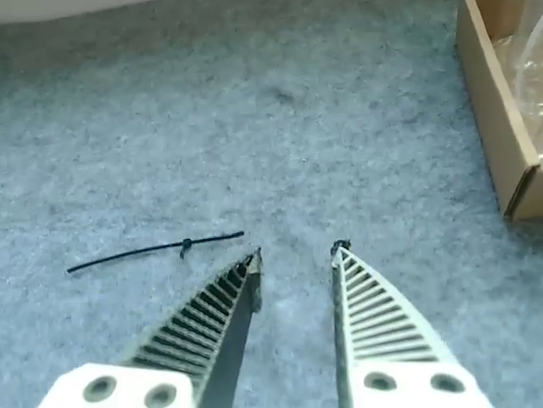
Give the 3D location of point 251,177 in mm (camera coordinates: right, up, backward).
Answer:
(-12, 17, -241)

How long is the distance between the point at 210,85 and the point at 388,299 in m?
0.250

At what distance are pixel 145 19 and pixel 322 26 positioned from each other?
0.196 meters

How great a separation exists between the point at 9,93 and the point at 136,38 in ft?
0.443

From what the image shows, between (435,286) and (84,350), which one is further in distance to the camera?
(84,350)

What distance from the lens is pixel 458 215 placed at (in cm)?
19.5

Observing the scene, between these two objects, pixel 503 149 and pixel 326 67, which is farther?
pixel 326 67

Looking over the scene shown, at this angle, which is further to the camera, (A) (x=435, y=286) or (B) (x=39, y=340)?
(B) (x=39, y=340)

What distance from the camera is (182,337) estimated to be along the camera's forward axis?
95mm

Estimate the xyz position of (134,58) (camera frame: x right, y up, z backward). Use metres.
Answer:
(-0.128, 0.135, -0.359)

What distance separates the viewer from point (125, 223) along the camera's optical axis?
0.244 meters

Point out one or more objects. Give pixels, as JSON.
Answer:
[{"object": "thin black tie", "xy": [156, 248]}]

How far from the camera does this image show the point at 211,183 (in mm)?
246

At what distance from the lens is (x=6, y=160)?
1.025ft

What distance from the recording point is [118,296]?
8.41 inches

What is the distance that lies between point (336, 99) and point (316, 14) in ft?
0.373

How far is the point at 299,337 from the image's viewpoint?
0.178m

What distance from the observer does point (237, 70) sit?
1.020 ft
